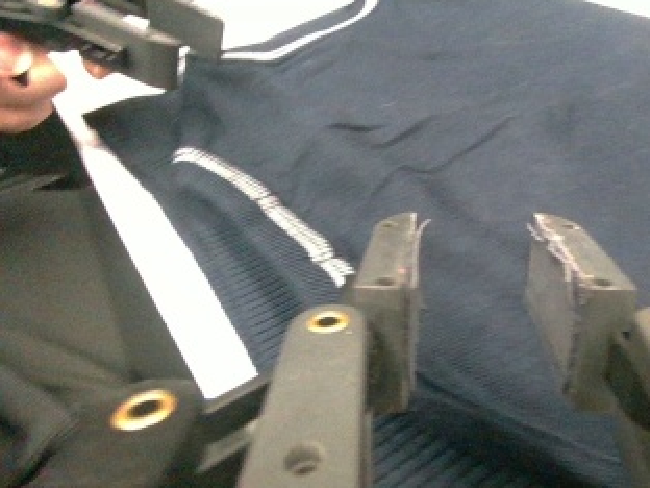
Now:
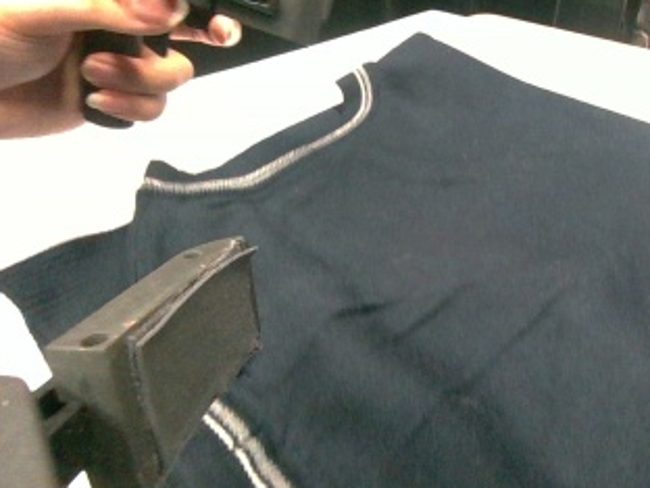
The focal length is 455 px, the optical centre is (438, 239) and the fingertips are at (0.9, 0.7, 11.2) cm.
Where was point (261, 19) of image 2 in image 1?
out of view
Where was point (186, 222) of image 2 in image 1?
[221, 78]
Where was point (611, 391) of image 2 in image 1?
[531, 177]
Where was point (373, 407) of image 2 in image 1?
[354, 178]
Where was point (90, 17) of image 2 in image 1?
out of view
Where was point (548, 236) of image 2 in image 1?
[508, 90]
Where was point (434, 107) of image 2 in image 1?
[430, 3]
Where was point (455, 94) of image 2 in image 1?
out of view
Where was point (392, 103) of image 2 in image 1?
[394, 1]
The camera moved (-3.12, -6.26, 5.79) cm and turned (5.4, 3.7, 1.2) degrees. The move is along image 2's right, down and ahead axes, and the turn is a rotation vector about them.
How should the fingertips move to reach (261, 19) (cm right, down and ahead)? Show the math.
In image 1: out of view, so can't triangulate
Depth by eye ≈ 18.3 cm
Right of the camera = (x - centre x) × depth / focal length = (261 - 438) × 18.3 / 455 = -7.1 cm
Down from the camera = (y - centre y) × depth / focal length = (19 - 239) × 18.3 / 455 = -8.8 cm
Offset = (right, down, depth) - fingertips = (-7.1, -8.8, 18.3) - (0.9, 0.7, 11.2) = (-8.0, -9.5, 7.1) cm
Between the fingers? no
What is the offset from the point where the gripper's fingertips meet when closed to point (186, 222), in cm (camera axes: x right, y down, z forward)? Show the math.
In image 1: (221, 78)
Lens distortion: small
Without the rotation = (221, 78) rotated by (-5.4, -3.7, -1.2) degrees = (188, 125)
Parallax in y = 125 - 222 = -97 px
Pixels from centre = 125 - 239 = -114 px
Depth = (focal length × move down - pixels from centre × move ahead) / parallax = (455 × (-6.26) - (-114) × 5.79) / (-97) = (-2848.3 - (-660.06)) / (-97) = -2188.24 / (-97) = 22.6 cm
Right of the camera = (x - centre x) × depth / focal length = (186 - 438) × 22.6 / 455 = -12.5 cm
Down from the camera = (y - centre y) × depth / focal length = (222 - 239) × 22.6 / 455 = -0.8 cm
Offset = (right, down, depth) - fingertips = (-12.5, -0.8, 22.6) - (0.9, 0.7, 11.2) = (-13.4, -1.5, 11.4) cm
Between the fingers? no
